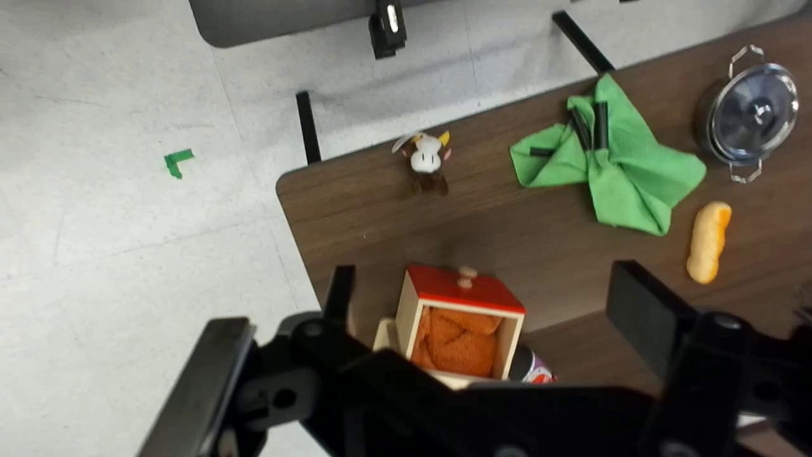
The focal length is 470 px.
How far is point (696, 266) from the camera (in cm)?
58.2
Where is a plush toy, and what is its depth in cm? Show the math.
Pixel: (424, 150)
Opposite edges: (421, 132), (422, 192)
Apparent size = √((422 - 421)² + (192 - 132)²) = 60 px
Physical size ≈ 6.7 cm
Distance from the camera = focal length × physical size / apparent size = 470 × 6.7 / 60 = 52.5 cm
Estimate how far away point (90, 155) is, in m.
1.152
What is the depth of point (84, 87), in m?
1.107
